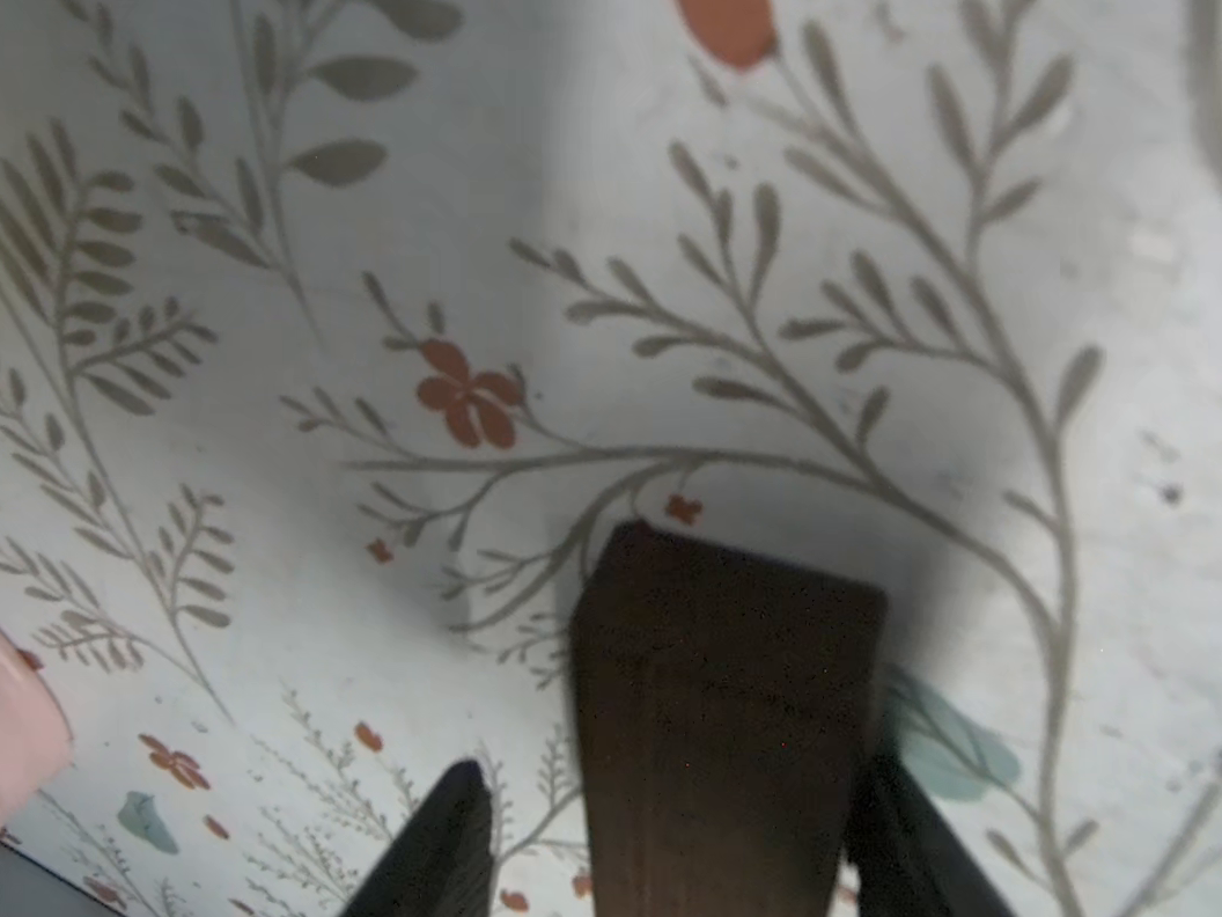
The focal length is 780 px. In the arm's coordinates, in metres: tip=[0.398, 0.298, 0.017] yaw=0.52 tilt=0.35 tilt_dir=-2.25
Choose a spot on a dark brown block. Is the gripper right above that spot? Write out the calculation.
Dark brown block: at (729, 747)
Going straight down, the gripper lands at: (700, 787)
Gap right in the image: about 0.005 m
Gap up in the image: about 0.023 m
Image right, in the arm's axes = (cos(yaw), sin(yaw)) = (cos(0.52), sin(0.52)) = (0.868, 0.497)
Image up, in the arm's axes = (-sin(yaw), cos(yaw)) = (-0.497, 0.868)
Move = gap right * image right + gap up * image up = 0.005 * (0.868, 0.497) + 0.023 * (-0.497, 0.868) = (-0.007, 0.022) m
Target = tip + move = (0.398, 0.298) + (-0.007, 0.022) = (0.391, 0.320) m
Length of the move = sqrt((-0.007)^2 + 0.022^2) = 0.023 m
Lined up (within 0.02 m)? 0.023 >= 0.02, so no
